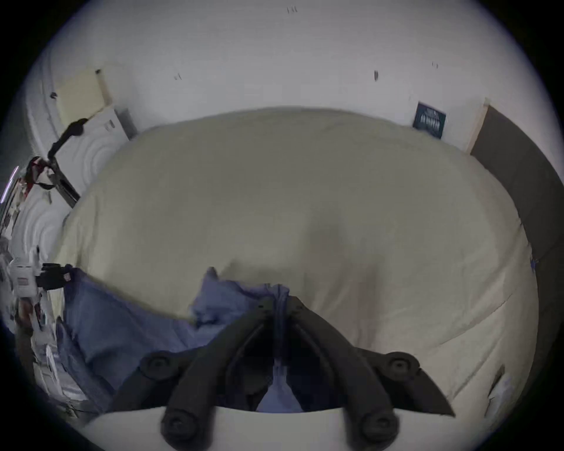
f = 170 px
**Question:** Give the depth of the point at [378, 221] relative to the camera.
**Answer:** Around 22.9 centimetres.

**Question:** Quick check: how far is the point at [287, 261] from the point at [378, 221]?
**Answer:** Around 15.2 centimetres.

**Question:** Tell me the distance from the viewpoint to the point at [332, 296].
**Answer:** Around 17.9 centimetres.

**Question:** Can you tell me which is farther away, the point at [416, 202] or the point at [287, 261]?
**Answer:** The point at [416, 202].

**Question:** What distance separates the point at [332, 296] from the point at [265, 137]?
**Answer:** Around 40.8 centimetres.

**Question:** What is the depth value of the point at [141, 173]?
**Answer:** Around 39.0 centimetres.

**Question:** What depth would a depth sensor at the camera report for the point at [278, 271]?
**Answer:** Around 20.2 centimetres.

